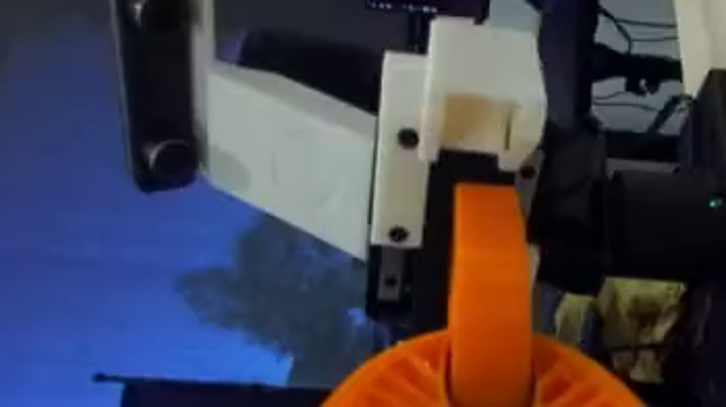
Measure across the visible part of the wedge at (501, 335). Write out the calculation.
Actual size ≈ 1.9 cm
Edges: (449, 335), (534, 335)
Size in the image = 534 - 449 = 85 px
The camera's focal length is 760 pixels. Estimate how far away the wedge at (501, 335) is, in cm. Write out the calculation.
Distance from the camera = focal length × actual size / size in the image = 760 × 1.9 / 85 = 17.0 cm
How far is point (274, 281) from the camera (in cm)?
257.3
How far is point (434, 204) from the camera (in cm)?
27.8
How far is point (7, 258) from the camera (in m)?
2.503
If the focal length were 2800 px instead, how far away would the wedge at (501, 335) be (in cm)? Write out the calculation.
Distance from the camera = focal length × actual size / size in the image = 2800 × 1.9 / 85 = 62.6 cm
